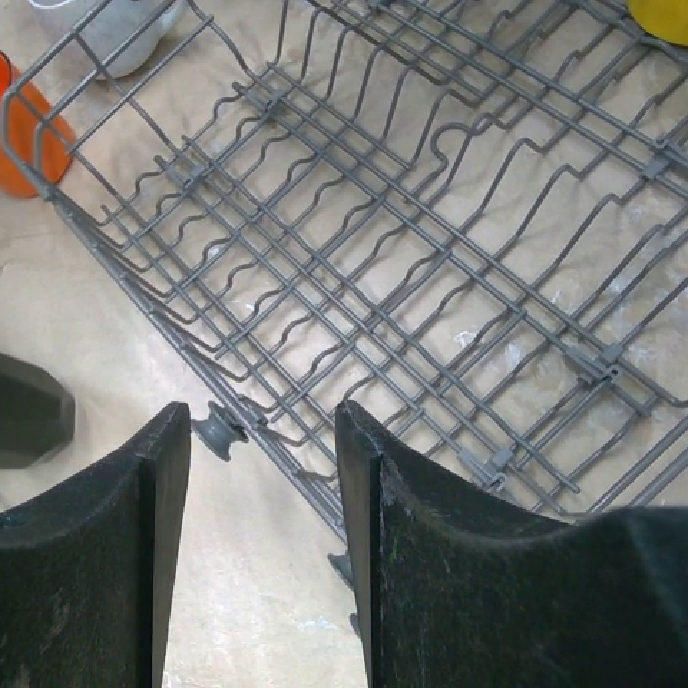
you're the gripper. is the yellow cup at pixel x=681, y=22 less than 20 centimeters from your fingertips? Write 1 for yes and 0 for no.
0

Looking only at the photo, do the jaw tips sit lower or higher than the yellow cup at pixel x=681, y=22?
lower

